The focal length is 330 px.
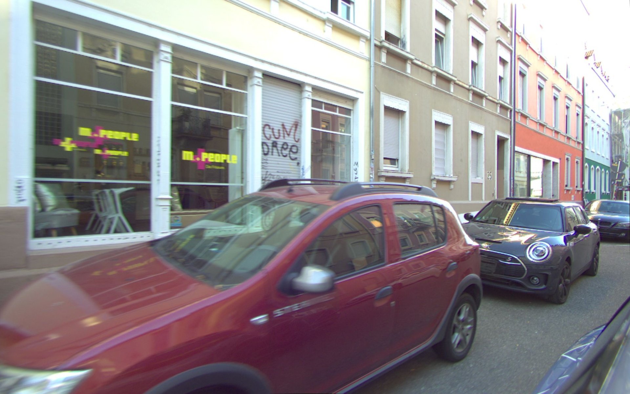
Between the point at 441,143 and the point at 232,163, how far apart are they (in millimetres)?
7323

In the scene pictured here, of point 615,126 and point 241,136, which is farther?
point 615,126

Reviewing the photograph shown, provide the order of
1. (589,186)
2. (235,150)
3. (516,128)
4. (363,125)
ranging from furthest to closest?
(589,186) → (516,128) → (363,125) → (235,150)

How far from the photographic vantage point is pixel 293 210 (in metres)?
2.21

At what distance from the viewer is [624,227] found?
11314mm

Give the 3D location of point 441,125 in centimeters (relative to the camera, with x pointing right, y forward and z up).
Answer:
(431, 1075, 215)

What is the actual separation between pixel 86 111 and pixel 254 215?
8405 millimetres

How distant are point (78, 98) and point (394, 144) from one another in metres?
8.30

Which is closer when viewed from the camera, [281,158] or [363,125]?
[281,158]

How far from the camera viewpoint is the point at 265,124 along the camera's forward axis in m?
6.44

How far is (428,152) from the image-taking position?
9.90 metres

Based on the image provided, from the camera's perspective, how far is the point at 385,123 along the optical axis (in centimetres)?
888

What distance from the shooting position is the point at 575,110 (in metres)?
21.5

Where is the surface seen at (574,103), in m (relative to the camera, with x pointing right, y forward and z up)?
(17.41, 21.48, 5.66)

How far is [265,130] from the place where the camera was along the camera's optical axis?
643cm

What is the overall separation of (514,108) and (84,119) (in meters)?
16.0

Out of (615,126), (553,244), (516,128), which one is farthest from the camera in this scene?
(615,126)

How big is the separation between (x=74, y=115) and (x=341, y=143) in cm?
680

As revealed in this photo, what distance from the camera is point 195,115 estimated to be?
9176 mm

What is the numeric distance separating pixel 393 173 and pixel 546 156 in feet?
47.0

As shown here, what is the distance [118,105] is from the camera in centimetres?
876

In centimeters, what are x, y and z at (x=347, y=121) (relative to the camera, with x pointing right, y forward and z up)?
(94, 832, 175)

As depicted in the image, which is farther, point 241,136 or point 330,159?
point 330,159
